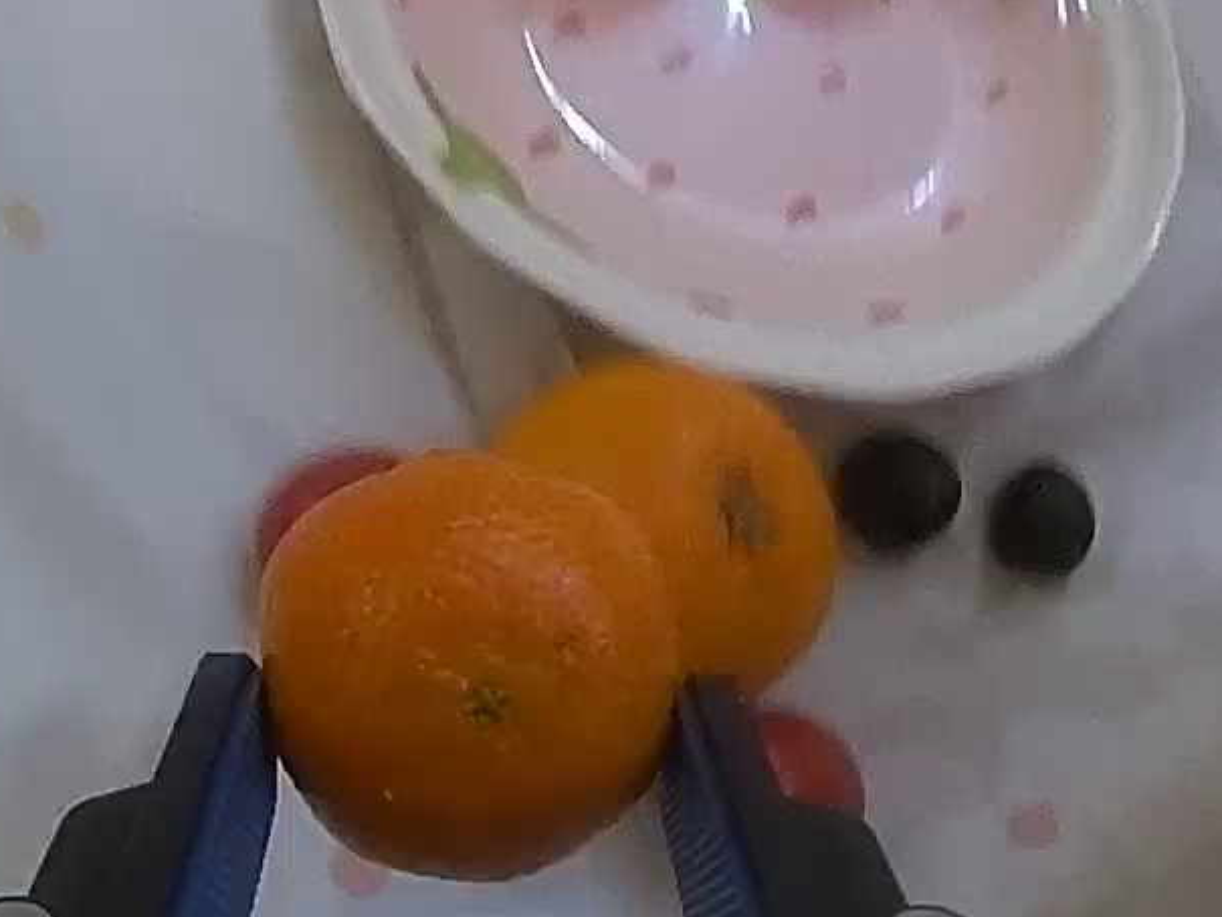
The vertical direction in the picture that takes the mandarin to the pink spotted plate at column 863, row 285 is up.
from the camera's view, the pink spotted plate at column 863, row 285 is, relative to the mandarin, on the right.
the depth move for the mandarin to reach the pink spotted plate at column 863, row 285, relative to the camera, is farther
